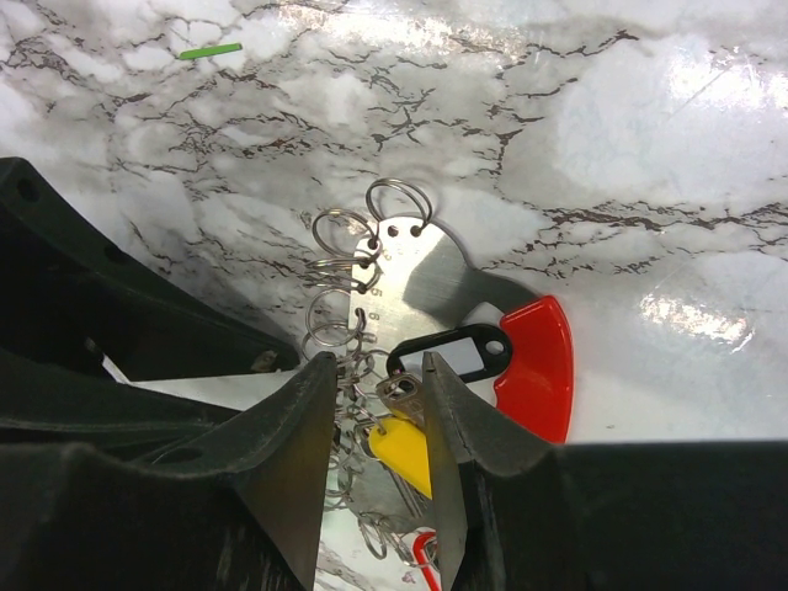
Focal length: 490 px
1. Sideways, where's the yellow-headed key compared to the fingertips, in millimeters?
right: 7 mm
